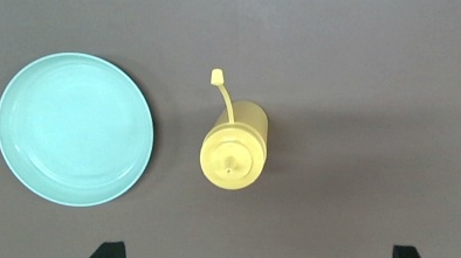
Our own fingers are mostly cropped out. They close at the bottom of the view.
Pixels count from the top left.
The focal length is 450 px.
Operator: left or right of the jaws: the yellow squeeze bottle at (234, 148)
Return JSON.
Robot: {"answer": "left"}
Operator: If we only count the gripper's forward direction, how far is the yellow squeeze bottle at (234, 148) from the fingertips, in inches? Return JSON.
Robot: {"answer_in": 10.1}
